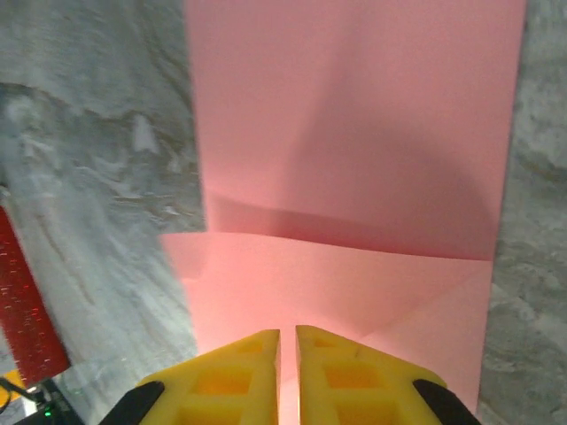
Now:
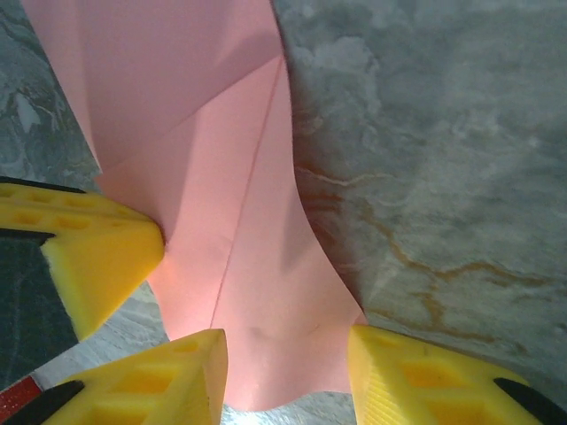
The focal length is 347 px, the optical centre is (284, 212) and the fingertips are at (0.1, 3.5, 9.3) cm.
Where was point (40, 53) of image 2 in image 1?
[186, 101]
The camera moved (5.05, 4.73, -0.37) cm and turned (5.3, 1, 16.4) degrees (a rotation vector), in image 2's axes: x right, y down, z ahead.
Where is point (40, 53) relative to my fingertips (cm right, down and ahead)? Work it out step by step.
In image 1: (186, 101)
Lens distortion: small
With the camera's turn undone = (186, 101) rotated by (-5.3, -1, -16.4) degrees = (159, 167)
Shift in x = 159 − 40 = 119 px
Pixels from centre = 159 − 284 = -125 px
Depth = (focal length × move right − pixels from centre × move ahead) / shift = (347 × 5.05 − (-125) × (-0.37)) / 119 = (1752.35 − 46.25) / 119 = 1706.1 / 119 = 14.3 cm
Right of the camera ≈ -10.2 cm
Down from the camera ≈ -6.7 cm
From the fingertips = (right, down, depth) − fingertips = (-10.2, -6.7, 14.3) − (0.1, 3.5, 9.3) = (-10.3, -10.2, 5.0) cm
Would closing now pinch that exact spot? no
